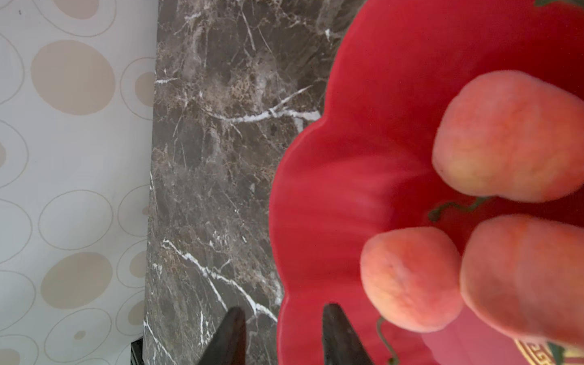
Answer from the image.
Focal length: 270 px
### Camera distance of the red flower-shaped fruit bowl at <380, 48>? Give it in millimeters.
Approximately 106 millimeters.

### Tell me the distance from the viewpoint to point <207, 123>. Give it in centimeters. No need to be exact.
Depth: 30 centimeters.

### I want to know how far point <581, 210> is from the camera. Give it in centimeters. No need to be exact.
Its depth is about 10 centimeters.

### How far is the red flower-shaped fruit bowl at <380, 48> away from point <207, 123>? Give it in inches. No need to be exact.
Close to 9 inches.

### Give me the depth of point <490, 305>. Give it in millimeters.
Roughly 95 millimeters.

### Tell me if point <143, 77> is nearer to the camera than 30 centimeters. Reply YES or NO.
NO

